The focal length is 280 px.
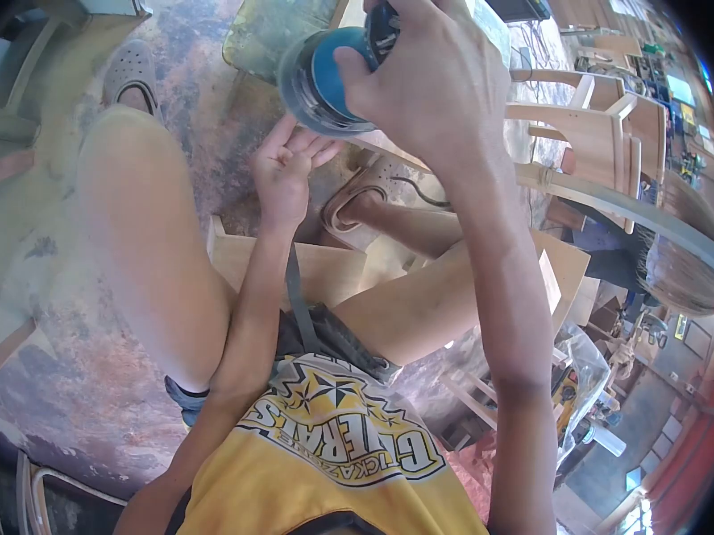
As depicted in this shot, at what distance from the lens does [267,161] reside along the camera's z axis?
0.248 metres

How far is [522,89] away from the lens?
0.937 metres

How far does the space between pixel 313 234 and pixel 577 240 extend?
193.6 centimetres

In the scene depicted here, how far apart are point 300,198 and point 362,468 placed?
0.257 metres

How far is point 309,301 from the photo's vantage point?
53.6cm

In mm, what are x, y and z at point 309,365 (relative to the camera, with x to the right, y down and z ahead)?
(-57, 117, 314)

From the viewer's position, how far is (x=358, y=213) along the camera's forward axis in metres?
0.647

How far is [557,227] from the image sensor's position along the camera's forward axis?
1.470 metres

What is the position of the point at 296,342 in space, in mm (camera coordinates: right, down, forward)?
(-89, 111, 393)

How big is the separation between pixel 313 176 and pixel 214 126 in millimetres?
268

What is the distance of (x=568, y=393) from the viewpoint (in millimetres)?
1194

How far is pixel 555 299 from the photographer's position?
2.182 ft

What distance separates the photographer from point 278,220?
26.7cm

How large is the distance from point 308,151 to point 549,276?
618 millimetres

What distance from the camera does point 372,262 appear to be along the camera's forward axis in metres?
0.845

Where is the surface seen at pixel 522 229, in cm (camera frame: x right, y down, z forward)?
(10.6, -2.5, 15.2)
